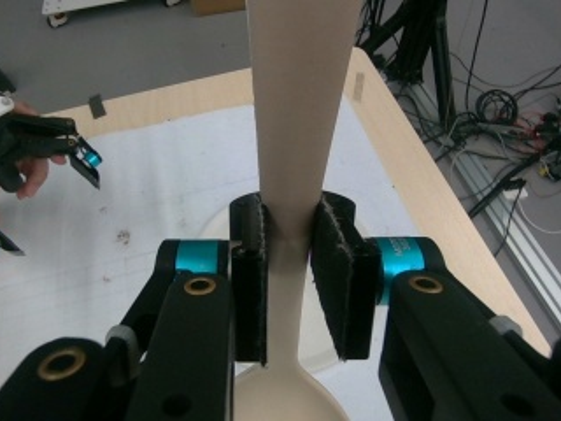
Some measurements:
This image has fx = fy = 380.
In this photo, of point (51,39) and point (351,158), the more distant one is point (51,39).
In this photo, of point (213,307) and point (542,262), the more distant one is point (542,262).
In this photo, of point (141,274) and point (444,20), the more distant one is point (444,20).
From where the picture was taken, point (504,169) is about 51.1 inches away.
A straight line from point (504,169) to point (542,262) would be 12.7 inches long.
